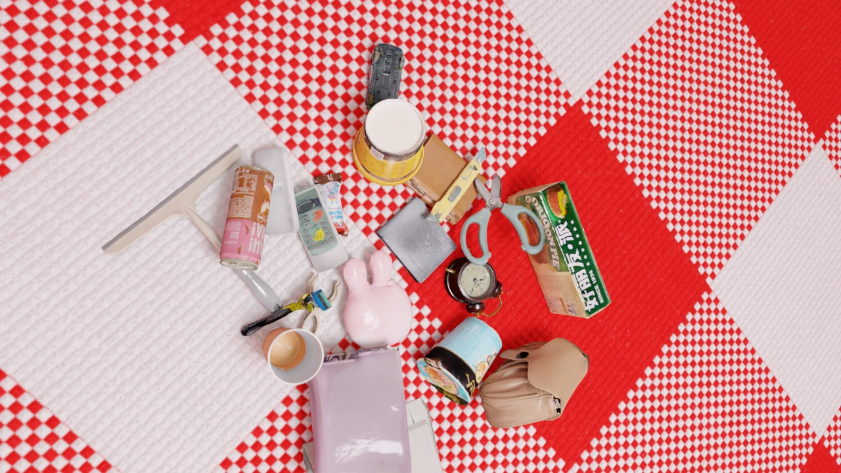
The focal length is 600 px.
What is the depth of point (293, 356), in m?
0.854
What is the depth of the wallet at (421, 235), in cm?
103.6
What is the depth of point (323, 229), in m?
0.944
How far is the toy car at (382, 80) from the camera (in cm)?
101.4
